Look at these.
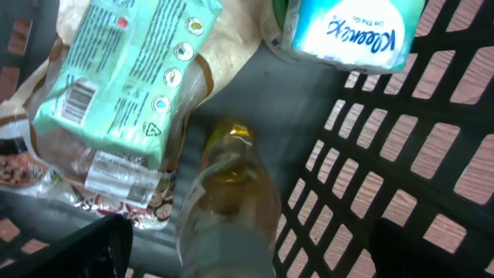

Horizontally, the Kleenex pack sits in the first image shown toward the right.
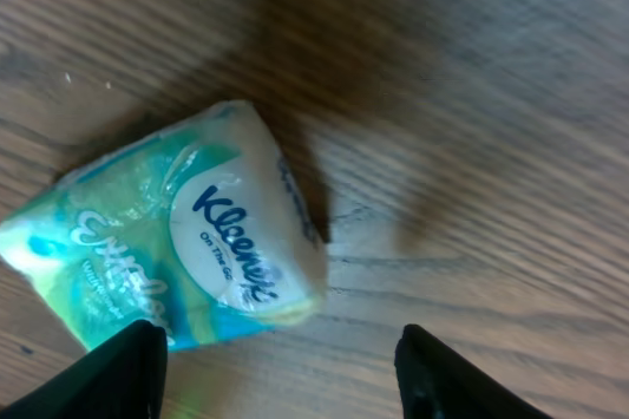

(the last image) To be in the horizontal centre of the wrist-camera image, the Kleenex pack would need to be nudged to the right.
